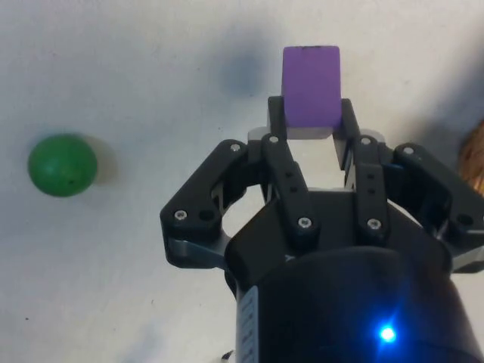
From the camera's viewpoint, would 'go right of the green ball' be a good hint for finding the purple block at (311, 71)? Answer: Yes.
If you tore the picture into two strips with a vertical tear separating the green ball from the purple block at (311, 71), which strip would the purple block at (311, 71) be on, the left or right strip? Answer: Right.
